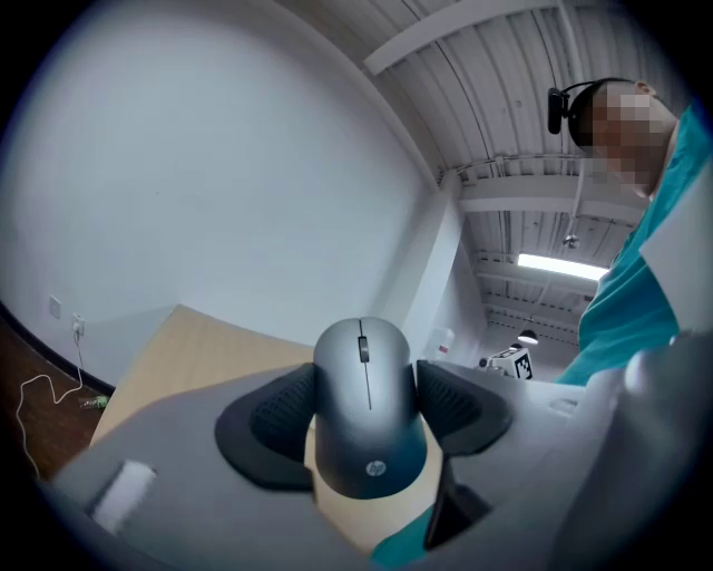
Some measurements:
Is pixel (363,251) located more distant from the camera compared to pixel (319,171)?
Yes.

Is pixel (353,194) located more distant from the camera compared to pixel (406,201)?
No.

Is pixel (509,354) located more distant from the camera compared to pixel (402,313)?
No.

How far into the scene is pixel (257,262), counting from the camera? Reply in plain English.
Approximately 78.9 cm.

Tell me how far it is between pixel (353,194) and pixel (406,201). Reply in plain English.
About 60.8 cm, straight-line.

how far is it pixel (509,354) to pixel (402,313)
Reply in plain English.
Around 106.8 cm.

